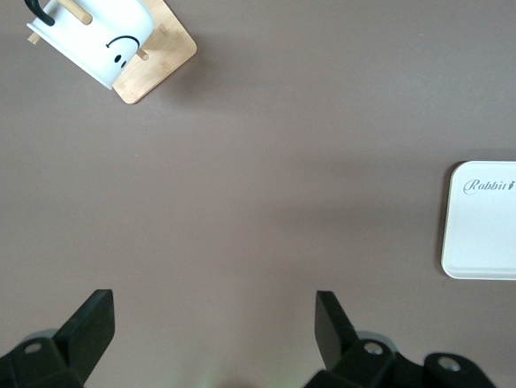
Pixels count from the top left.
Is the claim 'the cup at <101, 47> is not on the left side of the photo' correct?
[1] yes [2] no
2
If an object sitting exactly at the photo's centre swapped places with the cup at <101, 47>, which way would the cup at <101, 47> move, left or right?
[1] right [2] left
1
